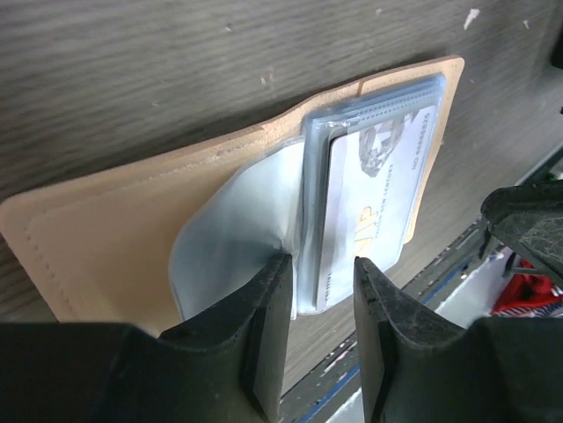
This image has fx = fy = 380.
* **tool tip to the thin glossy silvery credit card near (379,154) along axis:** 0.023 meters
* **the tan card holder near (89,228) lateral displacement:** left by 0.050 meters
